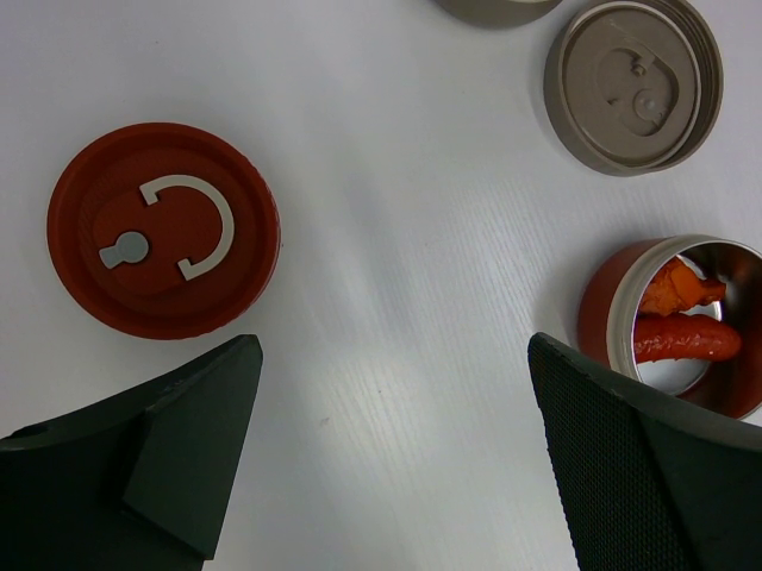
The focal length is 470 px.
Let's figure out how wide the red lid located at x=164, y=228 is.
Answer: 114 mm.
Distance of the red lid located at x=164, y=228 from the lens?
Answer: 245 mm.
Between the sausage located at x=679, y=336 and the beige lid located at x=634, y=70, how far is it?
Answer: 172 mm.
